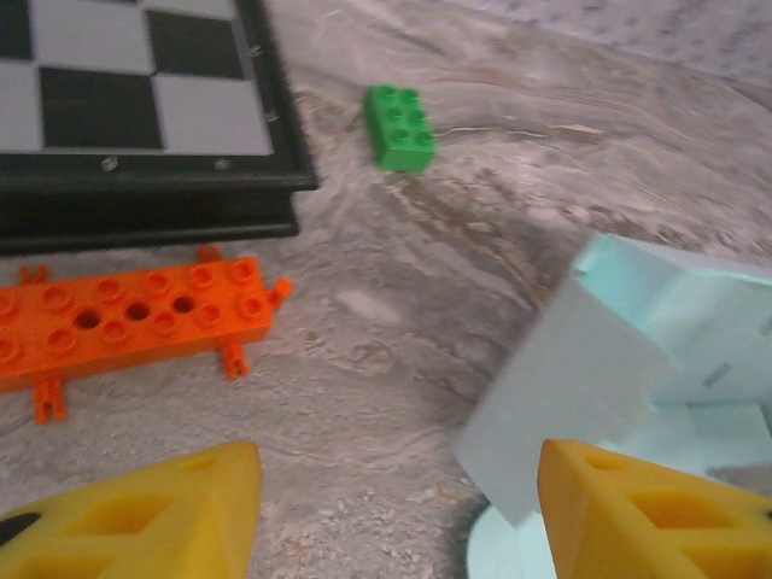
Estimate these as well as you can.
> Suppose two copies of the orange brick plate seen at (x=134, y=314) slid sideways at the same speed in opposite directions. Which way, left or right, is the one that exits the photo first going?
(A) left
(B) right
(A) left
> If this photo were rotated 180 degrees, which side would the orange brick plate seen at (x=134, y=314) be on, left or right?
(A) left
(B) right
(B) right
